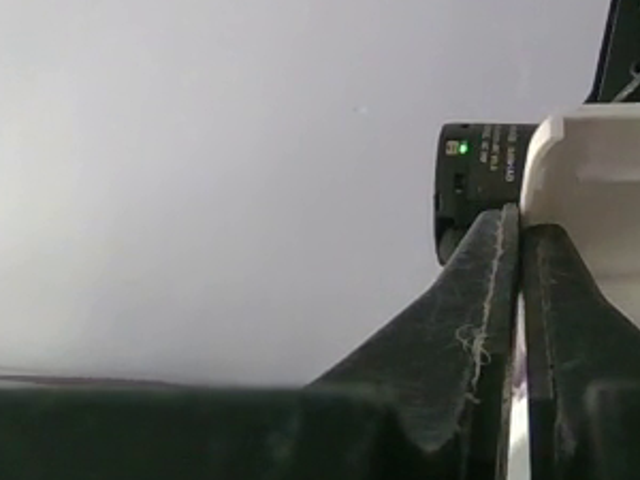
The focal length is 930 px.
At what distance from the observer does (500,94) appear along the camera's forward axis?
70.0cm

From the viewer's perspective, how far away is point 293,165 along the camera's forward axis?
2.479ft

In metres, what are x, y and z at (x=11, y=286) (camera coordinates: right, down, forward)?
(-0.244, 0.035, 0.843)

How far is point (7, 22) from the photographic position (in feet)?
2.48

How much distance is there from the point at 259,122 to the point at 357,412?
0.71 m

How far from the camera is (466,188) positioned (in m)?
0.33

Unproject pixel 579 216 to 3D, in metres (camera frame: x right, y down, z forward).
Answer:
(0.040, -0.003, 0.141)

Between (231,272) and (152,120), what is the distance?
0.455ft

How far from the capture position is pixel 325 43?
712mm

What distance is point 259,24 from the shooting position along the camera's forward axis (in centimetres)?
71.7

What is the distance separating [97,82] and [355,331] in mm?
286

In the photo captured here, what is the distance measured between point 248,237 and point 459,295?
0.69 metres

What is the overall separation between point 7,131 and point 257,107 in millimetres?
198

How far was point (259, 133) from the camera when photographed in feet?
2.46

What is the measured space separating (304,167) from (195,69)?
4.40 inches

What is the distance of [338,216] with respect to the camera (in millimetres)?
766

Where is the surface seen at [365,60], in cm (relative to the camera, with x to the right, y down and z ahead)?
(3.6, -13.8, 71.1)

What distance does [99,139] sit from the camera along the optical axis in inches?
30.62
